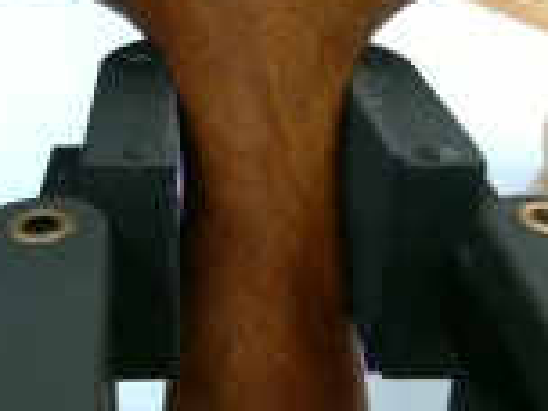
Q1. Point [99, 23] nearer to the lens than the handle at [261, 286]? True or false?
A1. false

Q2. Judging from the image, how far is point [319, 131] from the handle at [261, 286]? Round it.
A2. 2 cm

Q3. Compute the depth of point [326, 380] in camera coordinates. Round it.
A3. 9 cm

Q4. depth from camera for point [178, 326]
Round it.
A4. 9 cm

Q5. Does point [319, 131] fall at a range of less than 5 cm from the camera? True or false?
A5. false

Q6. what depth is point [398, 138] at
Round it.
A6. 8 cm

